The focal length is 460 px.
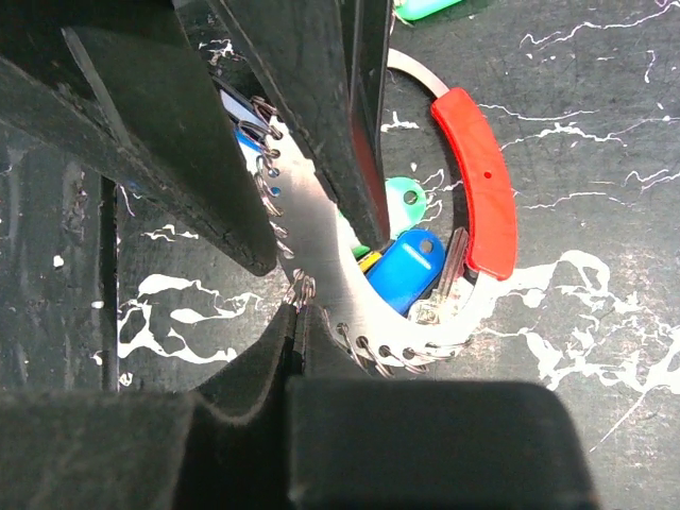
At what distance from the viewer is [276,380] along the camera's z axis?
0.08m

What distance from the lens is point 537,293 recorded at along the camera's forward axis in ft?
0.63

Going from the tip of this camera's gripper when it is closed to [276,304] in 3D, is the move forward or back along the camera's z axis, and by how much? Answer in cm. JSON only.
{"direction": "forward", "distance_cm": 5.5}

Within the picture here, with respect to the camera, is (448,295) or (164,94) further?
(448,295)

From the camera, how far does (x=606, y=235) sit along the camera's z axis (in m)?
0.19

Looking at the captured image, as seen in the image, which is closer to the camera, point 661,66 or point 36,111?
point 36,111

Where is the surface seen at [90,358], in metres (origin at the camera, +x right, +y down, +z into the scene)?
(-0.120, 0.050, 0.216)

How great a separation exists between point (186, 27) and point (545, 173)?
0.565ft

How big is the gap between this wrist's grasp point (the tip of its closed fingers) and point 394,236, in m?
0.06

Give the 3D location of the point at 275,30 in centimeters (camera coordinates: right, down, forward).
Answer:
(-1.0, -3.6, 7.3)

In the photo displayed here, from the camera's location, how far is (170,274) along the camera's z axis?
0.685ft

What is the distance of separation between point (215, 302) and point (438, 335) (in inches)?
3.99

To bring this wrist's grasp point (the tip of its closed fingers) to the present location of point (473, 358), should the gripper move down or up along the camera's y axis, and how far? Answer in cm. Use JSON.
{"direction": "down", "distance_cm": 2.4}

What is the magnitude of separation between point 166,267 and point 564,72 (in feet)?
0.63

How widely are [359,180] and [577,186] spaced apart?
0.13 meters

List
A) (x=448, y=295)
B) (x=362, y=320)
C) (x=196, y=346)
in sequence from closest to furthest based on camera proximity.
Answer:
(x=362, y=320) < (x=448, y=295) < (x=196, y=346)

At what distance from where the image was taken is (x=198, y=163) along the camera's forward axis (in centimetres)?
10.9

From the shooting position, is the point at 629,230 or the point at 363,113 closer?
the point at 363,113

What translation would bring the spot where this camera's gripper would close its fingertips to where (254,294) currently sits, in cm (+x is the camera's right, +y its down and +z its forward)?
(-2.5, -0.1, 5.6)

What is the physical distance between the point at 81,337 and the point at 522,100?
22.7cm

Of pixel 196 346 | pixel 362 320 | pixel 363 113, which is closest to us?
pixel 363 113

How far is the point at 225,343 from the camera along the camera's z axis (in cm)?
20.5

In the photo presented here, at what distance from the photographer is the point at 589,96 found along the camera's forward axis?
0.19m

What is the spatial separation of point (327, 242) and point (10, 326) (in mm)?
174

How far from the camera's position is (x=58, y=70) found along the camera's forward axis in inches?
3.01

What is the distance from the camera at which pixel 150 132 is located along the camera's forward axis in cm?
9.4

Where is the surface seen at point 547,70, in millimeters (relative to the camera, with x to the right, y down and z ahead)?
(86, -76, 193)
